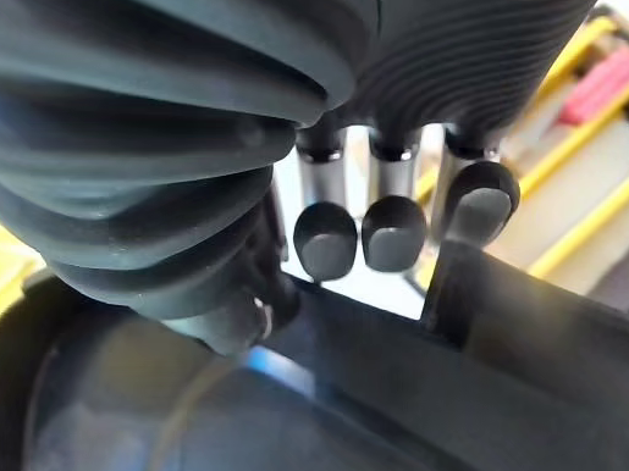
In this photo, of the point at (x=386, y=125) and the point at (x=252, y=112), the one closer to the camera is the point at (x=252, y=112).
The distance from the point at (x=546, y=57) to the point at (x=252, y=112) is 56 mm.
The point at (x=386, y=125) lies at a distance from the point at (x=56, y=253) of about 72 mm.
The Euclidean distance from the point at (x=101, y=200) to the point at (x=396, y=316) measures 86 mm.
